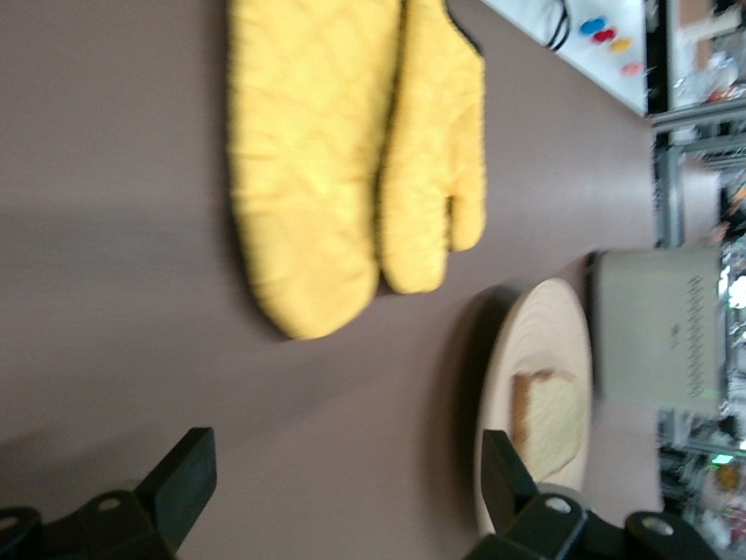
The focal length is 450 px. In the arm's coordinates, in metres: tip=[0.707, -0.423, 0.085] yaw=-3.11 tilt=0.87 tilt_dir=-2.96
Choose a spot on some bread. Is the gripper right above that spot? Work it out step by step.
Bread: at (548, 414)
Going straight down, the gripper lands at: (220, 417)
Offset right in the image ≈ 0.376 m
Offset up in the image ≈ -0.074 m
Image right, in the arm's axes = (cos(yaw), sin(yaw)) = (cos(-3.11), sin(-3.11)) = (-1.000, -0.032)
Image up, in the arm's axes = (-sin(yaw), cos(yaw)) = (0.032, -1.000)
Move = offset right × image right + offset up × image up = 0.376 × (-1.000, -0.032) + (-0.074) × (0.032, -1.000) = (-0.378, 0.062) m
Goal = tip + move = (0.707, -0.423) + (-0.378, 0.062) = (0.329, -0.361) m
Length of the move = √((-0.378)² + 0.062²) = 0.383 m
Lined up (within 0.02 m)? 0.383 ≥ 0.02, so no
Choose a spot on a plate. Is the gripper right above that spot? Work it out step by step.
Plate: at (542, 335)
Going straight down, the gripper lands at: (220, 417)
Offset right in the image ≈ 0.366 m
Offset up in the image ≈ 0.013 m
Image right, in the arm's axes = (cos(yaw), sin(yaw)) = (cos(-3.11), sin(-3.11)) = (-1.000, -0.032)
Image up, in the arm's axes = (-sin(yaw), cos(yaw)) = (0.032, -1.000)
Move = offset right × image right + offset up × image up = 0.366 × (-1.000, -0.032) + 0.013 × (0.032, -1.000) = (-0.366, -0.025) m
Goal = tip + move = (0.707, -0.423) + (-0.366, -0.025) = (0.341, -0.448) m
Length of the move = √((-0.366)² + (-0.025)²) = 0.367 m
Lined up (within 0.02 m)? 0.367 ≥ 0.02, so no
